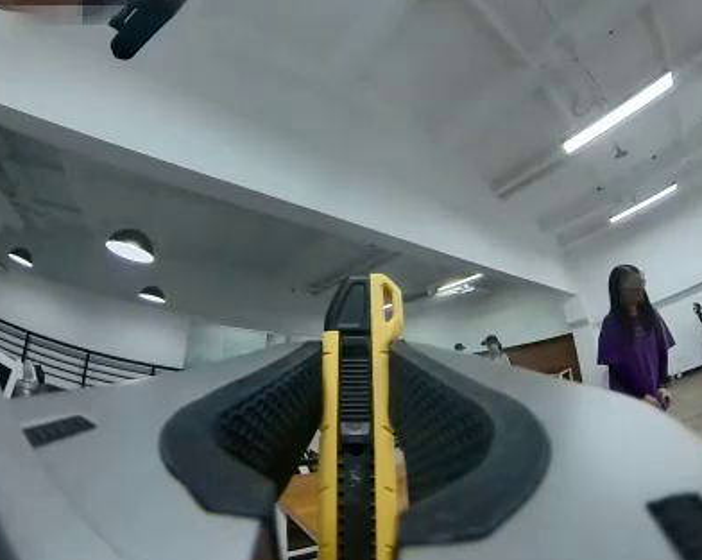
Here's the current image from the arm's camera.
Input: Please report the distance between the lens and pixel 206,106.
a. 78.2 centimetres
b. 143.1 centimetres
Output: b
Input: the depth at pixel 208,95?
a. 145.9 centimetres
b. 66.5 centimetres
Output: a
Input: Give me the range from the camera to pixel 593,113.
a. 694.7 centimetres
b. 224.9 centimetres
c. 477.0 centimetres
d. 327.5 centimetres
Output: b
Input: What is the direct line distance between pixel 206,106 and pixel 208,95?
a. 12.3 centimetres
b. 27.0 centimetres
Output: a
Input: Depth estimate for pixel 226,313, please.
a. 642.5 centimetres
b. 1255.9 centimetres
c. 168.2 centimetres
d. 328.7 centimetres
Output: a
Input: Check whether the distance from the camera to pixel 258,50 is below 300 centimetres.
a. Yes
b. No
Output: a
